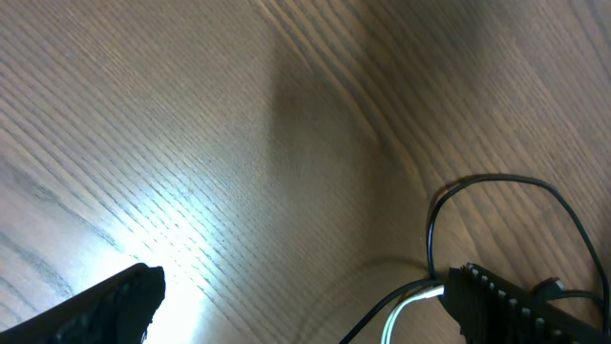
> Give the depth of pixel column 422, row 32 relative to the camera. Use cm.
24.1 cm
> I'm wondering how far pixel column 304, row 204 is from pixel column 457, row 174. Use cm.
13.1 cm
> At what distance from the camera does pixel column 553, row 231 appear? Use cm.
27.9 cm
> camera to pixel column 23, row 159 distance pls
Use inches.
8.2 in
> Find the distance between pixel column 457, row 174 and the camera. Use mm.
258 mm
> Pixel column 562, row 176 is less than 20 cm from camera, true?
no
